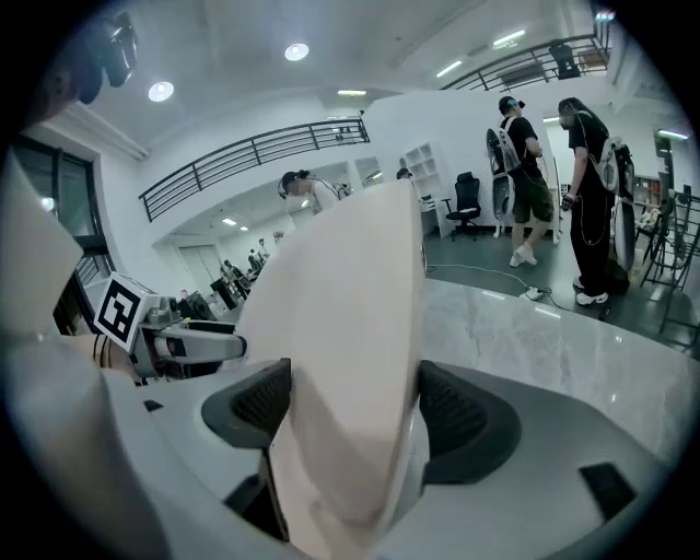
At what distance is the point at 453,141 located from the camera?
86.04 inches

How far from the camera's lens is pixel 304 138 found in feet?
10.99

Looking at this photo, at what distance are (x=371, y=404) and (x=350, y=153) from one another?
509.5 cm

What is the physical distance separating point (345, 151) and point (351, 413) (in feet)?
16.61

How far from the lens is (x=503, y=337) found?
0.20 metres

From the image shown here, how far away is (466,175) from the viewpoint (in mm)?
2310

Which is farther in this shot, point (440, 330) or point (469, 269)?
point (469, 269)

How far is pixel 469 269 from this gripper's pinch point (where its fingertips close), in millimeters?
2130

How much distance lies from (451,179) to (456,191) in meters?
0.29

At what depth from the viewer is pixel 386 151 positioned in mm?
3523

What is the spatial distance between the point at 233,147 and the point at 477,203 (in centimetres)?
533.1

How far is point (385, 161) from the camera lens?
3729 mm

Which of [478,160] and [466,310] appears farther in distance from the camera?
[478,160]

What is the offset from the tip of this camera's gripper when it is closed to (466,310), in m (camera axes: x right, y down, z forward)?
(0.228, 0.002, 0.180)

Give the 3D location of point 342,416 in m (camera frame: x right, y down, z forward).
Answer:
(-0.005, 0.065, 0.067)

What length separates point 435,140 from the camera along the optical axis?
7.977 ft

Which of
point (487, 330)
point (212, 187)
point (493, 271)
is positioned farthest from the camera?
point (212, 187)

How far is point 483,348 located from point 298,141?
5.08 m

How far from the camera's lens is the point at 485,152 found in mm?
1877

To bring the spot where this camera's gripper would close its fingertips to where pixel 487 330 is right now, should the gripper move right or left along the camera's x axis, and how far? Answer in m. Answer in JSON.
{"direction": "right", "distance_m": 0.231}

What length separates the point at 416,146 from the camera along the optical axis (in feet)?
9.25

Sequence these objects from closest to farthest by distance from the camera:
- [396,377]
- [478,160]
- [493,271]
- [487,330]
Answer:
[396,377]
[487,330]
[493,271]
[478,160]

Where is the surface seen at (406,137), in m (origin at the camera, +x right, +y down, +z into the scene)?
(1.157, -3.213, 2.871)

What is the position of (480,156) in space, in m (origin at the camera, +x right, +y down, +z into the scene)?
(2.143, -2.122, 1.975)

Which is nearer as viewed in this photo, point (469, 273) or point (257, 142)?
point (469, 273)

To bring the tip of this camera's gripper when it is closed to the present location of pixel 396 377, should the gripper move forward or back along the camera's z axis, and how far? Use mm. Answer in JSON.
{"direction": "back", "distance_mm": 40}

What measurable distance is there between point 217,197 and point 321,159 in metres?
2.62
